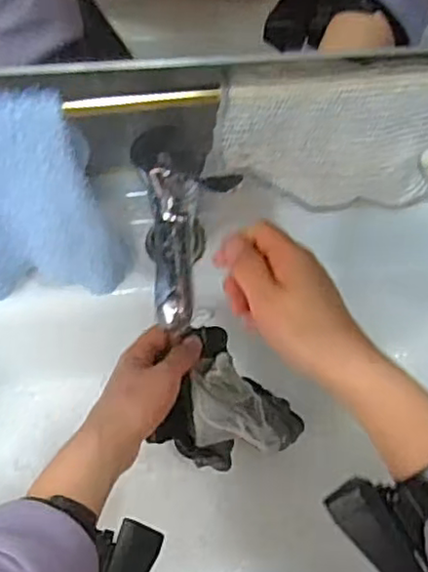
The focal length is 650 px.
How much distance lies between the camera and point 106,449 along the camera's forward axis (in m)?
0.428

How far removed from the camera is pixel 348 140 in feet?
1.149

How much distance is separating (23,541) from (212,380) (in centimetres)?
19.5

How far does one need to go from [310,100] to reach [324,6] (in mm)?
189

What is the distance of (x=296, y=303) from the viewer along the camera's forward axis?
403 millimetres

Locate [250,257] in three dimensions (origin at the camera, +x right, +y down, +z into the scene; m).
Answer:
(0.024, -0.019, 0.428)

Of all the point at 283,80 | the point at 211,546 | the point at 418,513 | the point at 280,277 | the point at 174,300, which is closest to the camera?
the point at 283,80

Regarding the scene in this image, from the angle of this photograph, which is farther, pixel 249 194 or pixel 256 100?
pixel 249 194

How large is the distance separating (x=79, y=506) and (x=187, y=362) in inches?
5.61

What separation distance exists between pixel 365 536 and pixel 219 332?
0.681 feet

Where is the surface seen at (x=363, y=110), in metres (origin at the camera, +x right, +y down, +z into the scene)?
(0.077, -0.091, 0.339)

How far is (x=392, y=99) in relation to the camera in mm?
339

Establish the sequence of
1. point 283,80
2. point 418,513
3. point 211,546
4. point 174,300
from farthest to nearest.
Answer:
1. point 211,546
2. point 174,300
3. point 418,513
4. point 283,80

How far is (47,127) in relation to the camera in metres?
0.325

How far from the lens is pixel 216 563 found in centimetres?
65.0

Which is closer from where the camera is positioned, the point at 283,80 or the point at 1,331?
the point at 283,80

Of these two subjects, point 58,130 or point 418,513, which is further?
point 418,513

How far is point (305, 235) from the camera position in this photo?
671mm

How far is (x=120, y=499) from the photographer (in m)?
0.679

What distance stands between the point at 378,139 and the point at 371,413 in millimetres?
154

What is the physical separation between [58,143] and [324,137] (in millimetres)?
141

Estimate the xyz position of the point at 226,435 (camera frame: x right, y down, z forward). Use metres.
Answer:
(0.010, 0.118, 0.513)

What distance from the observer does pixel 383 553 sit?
0.374 m
